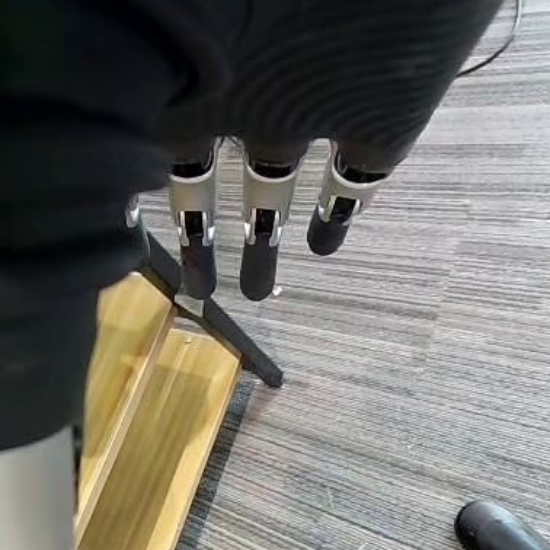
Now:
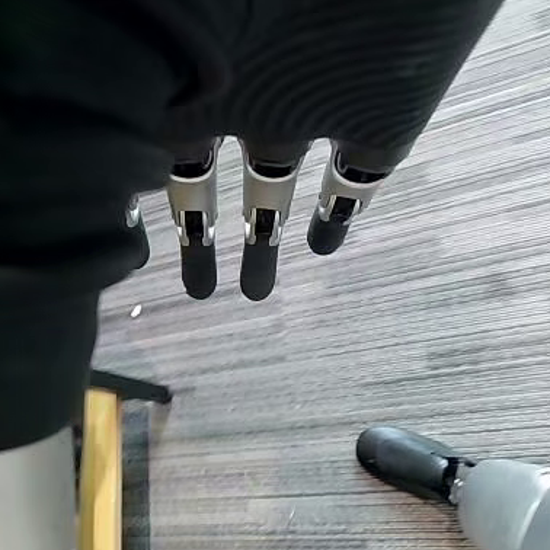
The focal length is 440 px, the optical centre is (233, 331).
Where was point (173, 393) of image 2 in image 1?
[285, 381]
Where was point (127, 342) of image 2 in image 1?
[257, 316]
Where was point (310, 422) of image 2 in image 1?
[416, 467]
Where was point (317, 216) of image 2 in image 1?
on the gripper
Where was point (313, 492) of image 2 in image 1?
[393, 535]
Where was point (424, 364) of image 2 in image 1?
out of view
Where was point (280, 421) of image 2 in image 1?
[384, 452]
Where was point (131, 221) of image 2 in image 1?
on the gripper
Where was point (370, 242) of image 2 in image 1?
out of view
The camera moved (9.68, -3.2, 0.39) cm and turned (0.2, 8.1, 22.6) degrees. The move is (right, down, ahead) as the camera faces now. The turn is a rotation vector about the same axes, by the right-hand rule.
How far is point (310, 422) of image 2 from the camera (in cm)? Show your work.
Same point in image 1: (416, 467)
Lens distortion: small
With the camera's turn undone = (416, 467) rotated by (-0.2, -8.1, -22.6) degrees = (384, 397)
Parallax in x = 384 − 310 = 74 px
Pixels from centre = 384 − 233 = 151 px
Depth = (focal length × move right − pixels from centre × move ahead) / parallax = (440 × 9.68 − 151 × 0.39) / 74 = (4259.2 − 58.89) / 74 = 4200.31 / 74 = 56.8 cm
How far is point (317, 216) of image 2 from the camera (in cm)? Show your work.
Same point in image 1: it moves with the camera, so can't triangulate
Depth ≈ 14.9 cm
